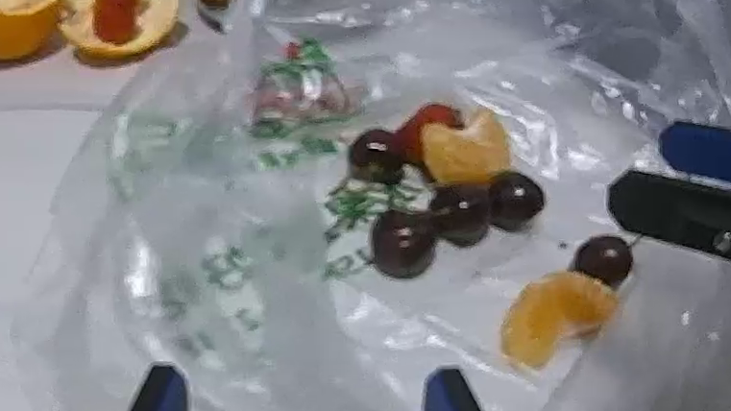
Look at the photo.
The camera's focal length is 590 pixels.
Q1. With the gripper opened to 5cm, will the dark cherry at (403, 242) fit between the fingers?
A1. yes

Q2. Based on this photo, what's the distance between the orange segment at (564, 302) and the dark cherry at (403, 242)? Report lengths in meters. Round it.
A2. 0.07m

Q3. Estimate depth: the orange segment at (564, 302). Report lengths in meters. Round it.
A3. 0.21m

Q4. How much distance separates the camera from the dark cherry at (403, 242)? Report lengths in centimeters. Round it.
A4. 23cm

